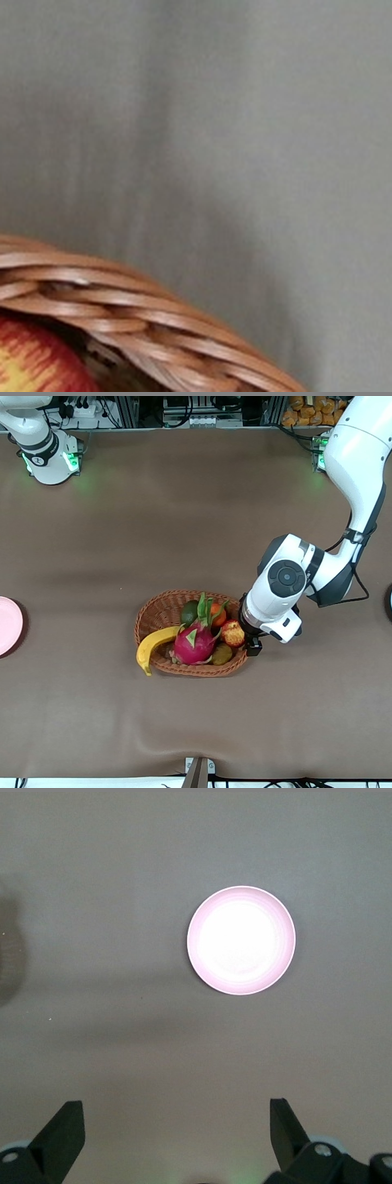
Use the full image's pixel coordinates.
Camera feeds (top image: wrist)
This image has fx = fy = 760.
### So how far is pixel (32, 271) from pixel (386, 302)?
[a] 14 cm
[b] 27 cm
[a] 14 cm

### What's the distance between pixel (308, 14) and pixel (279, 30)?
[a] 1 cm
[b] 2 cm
[a] 1 cm

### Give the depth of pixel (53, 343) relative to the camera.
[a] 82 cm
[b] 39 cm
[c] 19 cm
[c] 19 cm

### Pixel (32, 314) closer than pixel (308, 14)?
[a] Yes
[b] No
[a] Yes

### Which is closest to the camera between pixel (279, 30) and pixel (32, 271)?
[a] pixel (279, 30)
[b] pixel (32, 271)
[b] pixel (32, 271)

